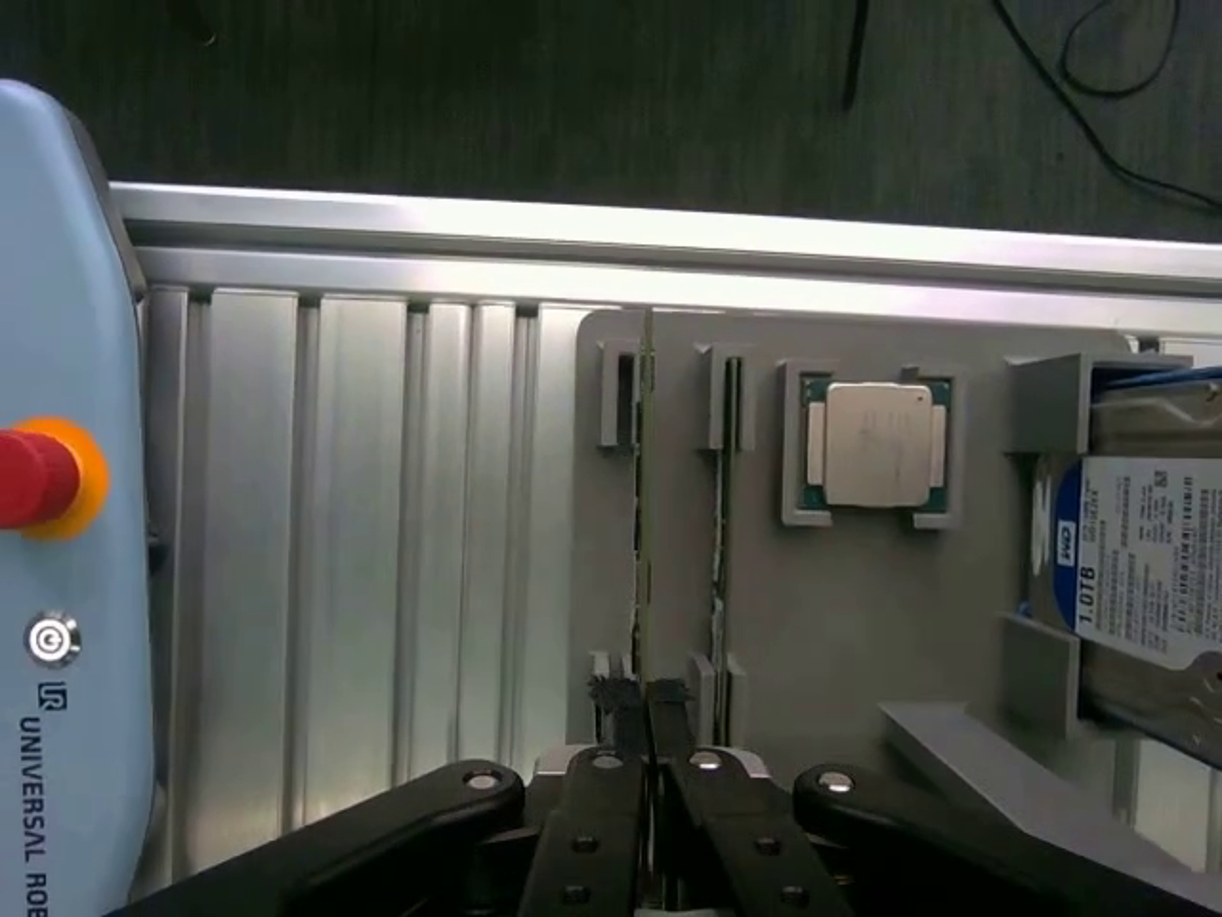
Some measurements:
<question>If the square silver processor chip located at (875,421) stays put and the red button located at (41,476) is nudged so they touch, which way is the red button located at (41,476) nudged, left or right, as the camera sees it?
A: right B: left</question>
<answer>A</answer>
<question>Is the red button located at (41,476)'s pixel column index in the image higher than the square silver processor chip located at (875,421)'s?
A: no B: yes</question>
<answer>A</answer>
